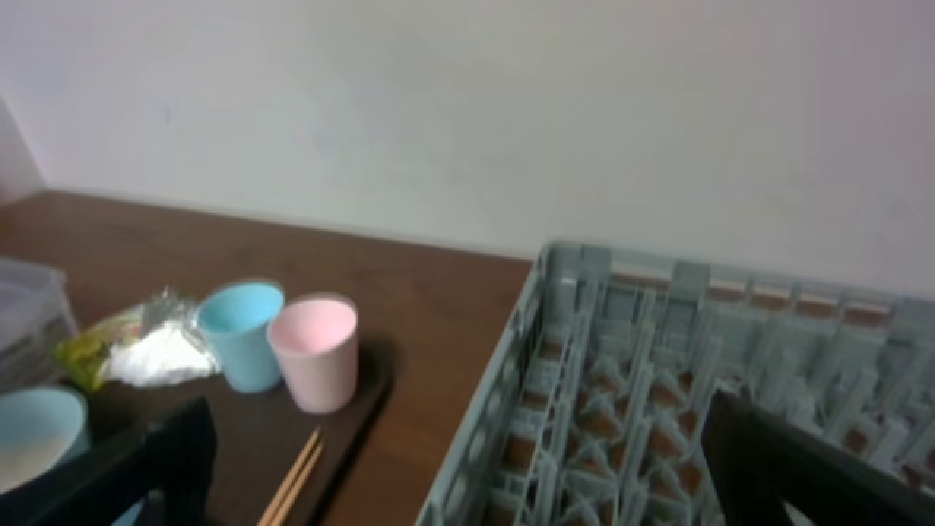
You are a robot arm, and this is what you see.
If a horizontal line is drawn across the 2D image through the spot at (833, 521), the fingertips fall above it.
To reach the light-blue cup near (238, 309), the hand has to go left.
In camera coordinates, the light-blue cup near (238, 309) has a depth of 45.6 centimeters.
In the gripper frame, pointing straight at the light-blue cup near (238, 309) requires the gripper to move down.
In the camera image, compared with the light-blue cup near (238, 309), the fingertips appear lower.
